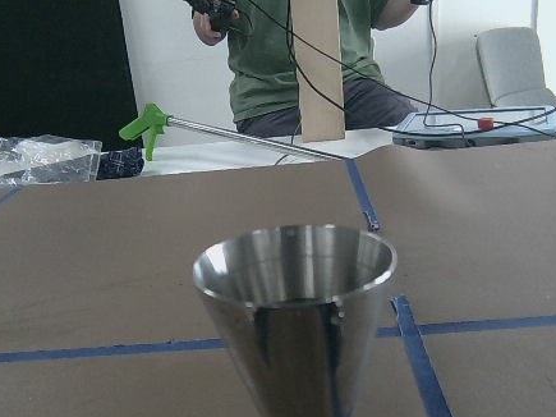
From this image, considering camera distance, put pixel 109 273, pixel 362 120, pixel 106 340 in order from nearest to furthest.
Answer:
pixel 106 340 → pixel 109 273 → pixel 362 120

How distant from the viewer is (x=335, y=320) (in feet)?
0.397

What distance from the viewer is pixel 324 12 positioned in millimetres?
1232

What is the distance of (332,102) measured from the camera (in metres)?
1.214

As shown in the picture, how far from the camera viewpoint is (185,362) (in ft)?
1.033

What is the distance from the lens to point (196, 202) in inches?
23.45

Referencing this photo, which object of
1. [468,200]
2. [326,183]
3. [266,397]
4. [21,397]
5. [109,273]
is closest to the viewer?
[266,397]

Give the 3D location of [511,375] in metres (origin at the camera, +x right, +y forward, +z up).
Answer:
(0.110, 0.276, -0.079)

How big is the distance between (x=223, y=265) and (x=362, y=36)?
5.326 ft

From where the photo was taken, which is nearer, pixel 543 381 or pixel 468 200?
pixel 543 381

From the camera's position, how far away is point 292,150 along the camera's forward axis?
3.427 ft

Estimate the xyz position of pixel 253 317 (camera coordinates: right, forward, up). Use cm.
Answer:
(-0.5, 12.1, -2.2)

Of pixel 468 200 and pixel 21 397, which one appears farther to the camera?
pixel 468 200

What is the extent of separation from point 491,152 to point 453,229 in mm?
242

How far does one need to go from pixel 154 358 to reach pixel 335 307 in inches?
8.95

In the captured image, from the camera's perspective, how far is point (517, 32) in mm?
2372

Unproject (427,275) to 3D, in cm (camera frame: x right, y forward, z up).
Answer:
(9.8, 38.7, -4.4)

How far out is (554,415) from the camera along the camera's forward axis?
0.811ft

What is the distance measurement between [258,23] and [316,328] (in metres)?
1.531

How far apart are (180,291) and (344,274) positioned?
0.880 ft

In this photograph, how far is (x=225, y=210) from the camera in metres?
0.564

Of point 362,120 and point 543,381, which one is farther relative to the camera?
point 362,120

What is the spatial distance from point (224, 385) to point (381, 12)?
59.69 inches
